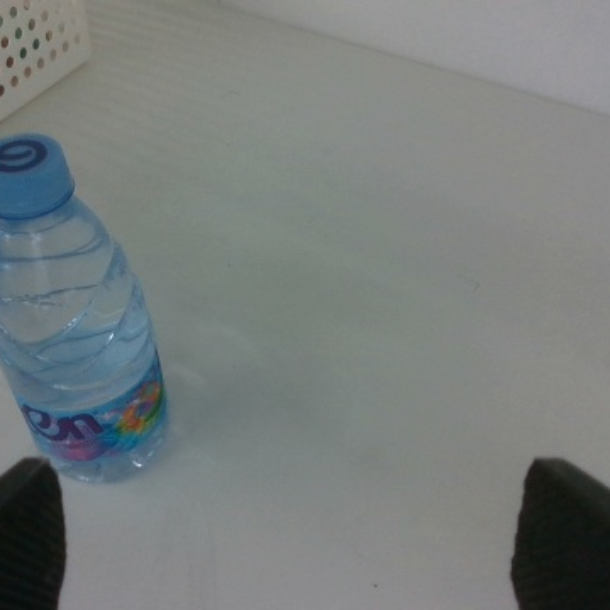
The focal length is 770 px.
**How deep is the blue cap relative to the fingertips, in the gripper's pointing direction?**
15.7 centimeters

**Is the bottle less than 9 centimeters from the gripper's fingertips? (Y/N)**
N

**What translation, sideways and vertical only, points the jaws at the blue cap?**
Left 8.4 centimeters, up 2.1 centimeters

